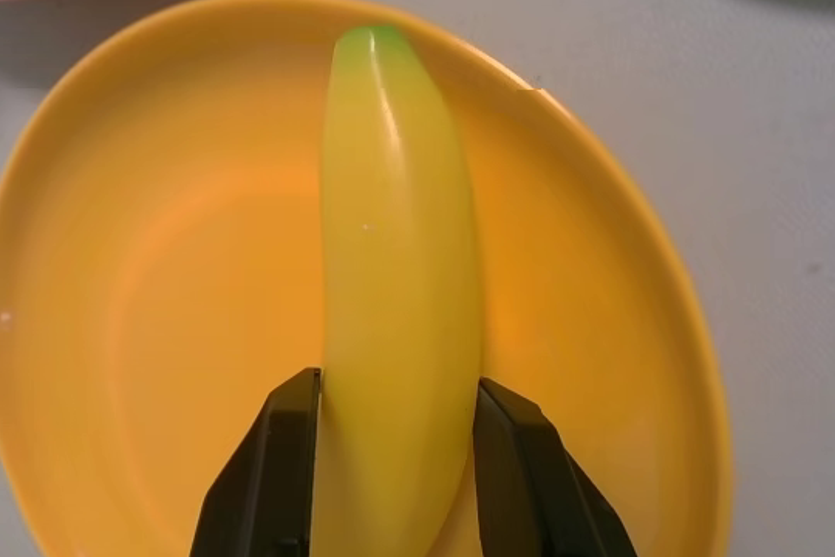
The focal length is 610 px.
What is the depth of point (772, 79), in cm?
9.9
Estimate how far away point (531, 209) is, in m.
0.12
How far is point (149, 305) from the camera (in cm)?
17.6
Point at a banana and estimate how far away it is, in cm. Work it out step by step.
Pixel: (393, 285)
Edges: (324, 332), (485, 336)
Span in pixels = sqrt((485 - 324)**2 + (336 - 332)**2) = 161 px
True span ~ 3.1 cm
Distance from the camera = focal length * true span / span in pixels = 610 * 3.1 / 161 = 11.7 cm
